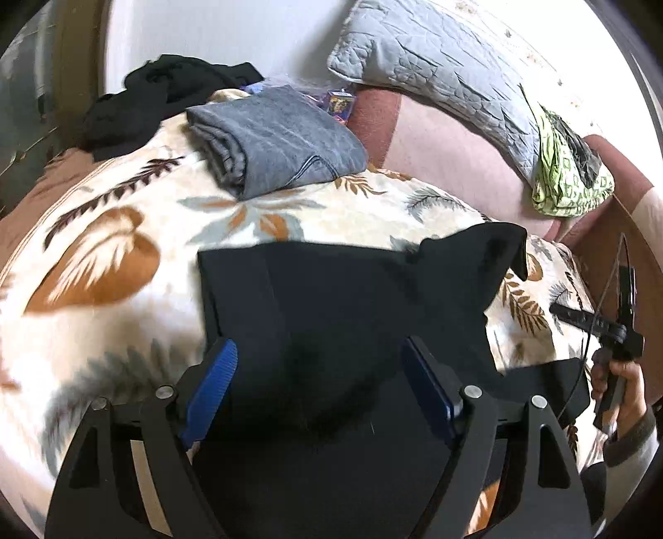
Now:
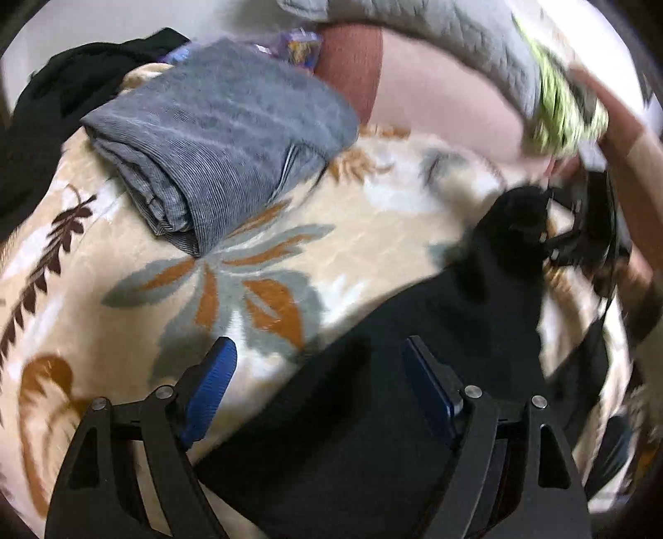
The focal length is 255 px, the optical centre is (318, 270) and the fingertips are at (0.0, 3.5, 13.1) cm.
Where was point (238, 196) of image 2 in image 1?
[274, 169]
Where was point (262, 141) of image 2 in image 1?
[295, 150]
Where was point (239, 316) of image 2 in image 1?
[254, 225]
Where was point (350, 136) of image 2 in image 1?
[357, 165]
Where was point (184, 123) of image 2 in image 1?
[253, 130]
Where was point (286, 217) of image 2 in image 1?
[298, 195]
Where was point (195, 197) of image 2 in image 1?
[252, 160]
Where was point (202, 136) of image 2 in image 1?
[262, 138]
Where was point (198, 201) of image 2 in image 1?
[253, 163]
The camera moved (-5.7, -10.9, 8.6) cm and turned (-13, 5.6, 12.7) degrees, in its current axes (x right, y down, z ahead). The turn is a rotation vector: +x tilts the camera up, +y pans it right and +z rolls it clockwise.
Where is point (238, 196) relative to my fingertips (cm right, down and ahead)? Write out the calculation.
In image 1: (274, 169)
Lens distortion: too large to triangulate
Depth by eye ≈ 15.1 cm
Right of the camera ≈ -5.0 cm
Down from the camera ≈ -4.7 cm
Offset = (right, down, depth) - fingertips = (-5.0, -4.7, 15.1) - (0.0, 3.5, 13.1) = (-5.0, -8.2, 2.0) cm
Between the fingers? no
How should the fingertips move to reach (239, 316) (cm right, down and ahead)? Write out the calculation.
In image 1: (254, 225)
Lens distortion: small
Without the rotation = (254, 225) rotated by (13, -5.6, -12.7) degrees = (206, 180)
Disparity in y = 180 - 316 = -136 px
Pixels from centre = 180 - 270 = -90 px
Depth = (focal length · move down - pixels from centre · move ahead) / disparity = (255 · (-10.9) - (-90) · 8.6) / (-136) = (-2779.5 - (-774)) / (-136) = -2005.5 / (-136) = 14.7 cm
Right of the camera ≈ -4.8 cm
Down from the camera ≈ 2.8 cm
Offset = (right, down, depth) - fingertips = (-4.8, 2.8, 14.7) - (0.0, 3.5, 13.1) = (-4.8, -0.7, 1.6) cm
Between the fingers? no
